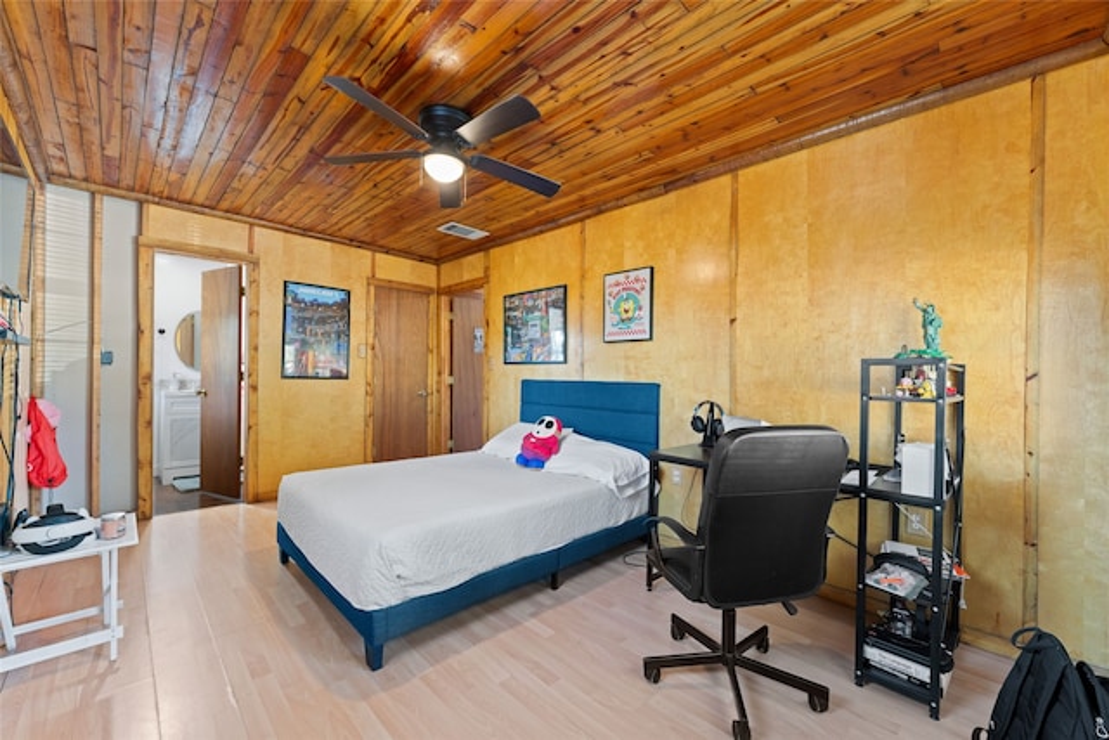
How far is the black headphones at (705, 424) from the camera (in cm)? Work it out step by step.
Endpoints: (707, 399), (707, 448)
Physical size ~ 30.4 cm
Size in pixels = 448 - 399 = 49 px
Focal length ~ 460 px
Distance from the camera = focal length * physical size / size in pixels = 460 * 30.4 / 49 = 285.4 cm
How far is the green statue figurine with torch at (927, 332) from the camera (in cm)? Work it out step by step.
Endpoints: (916, 298), (916, 357)
Physical size ~ 27.6 cm
Size in pixels = 357 - 298 = 59 px
Distance from the camera = focal length * physical size / size in pixels = 460 * 27.6 / 59 = 215.2 cm
